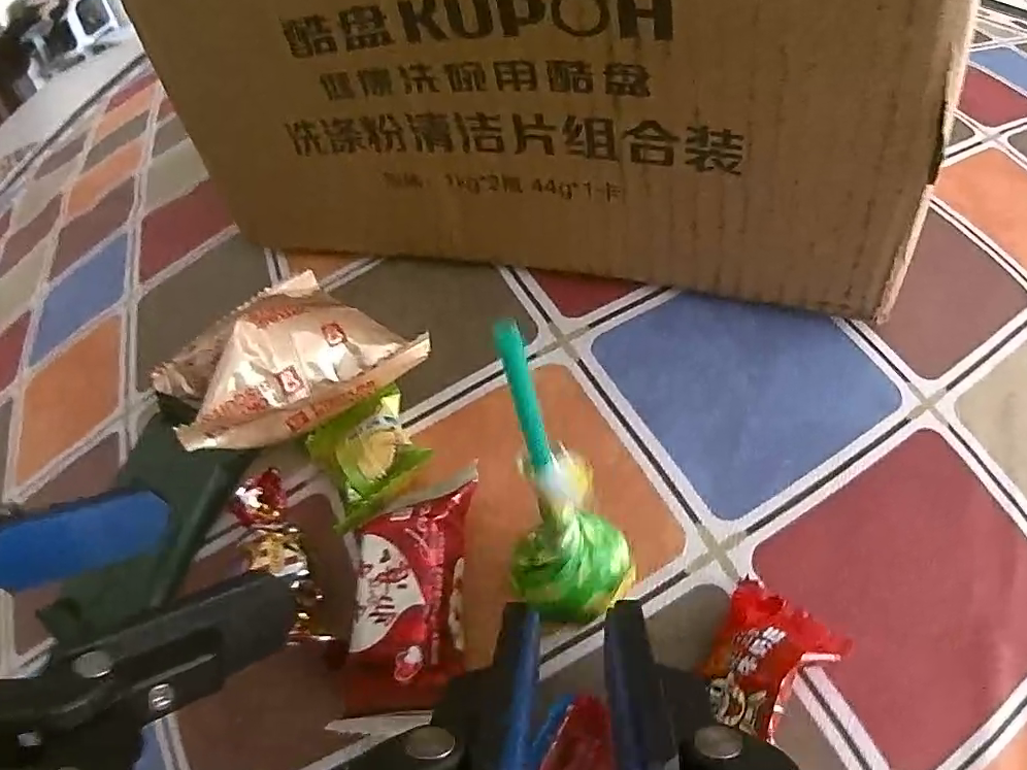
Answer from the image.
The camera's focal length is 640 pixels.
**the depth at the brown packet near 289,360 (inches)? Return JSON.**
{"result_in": 5.9}

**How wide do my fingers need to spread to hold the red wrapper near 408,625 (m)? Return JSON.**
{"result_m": 0.023}

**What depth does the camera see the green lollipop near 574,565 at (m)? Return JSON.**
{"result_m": 0.122}

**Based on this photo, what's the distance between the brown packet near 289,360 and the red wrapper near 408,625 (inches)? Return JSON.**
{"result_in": 2.9}

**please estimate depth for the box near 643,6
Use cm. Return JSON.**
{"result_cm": 10.6}

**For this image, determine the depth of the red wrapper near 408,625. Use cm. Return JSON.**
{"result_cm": 12.4}

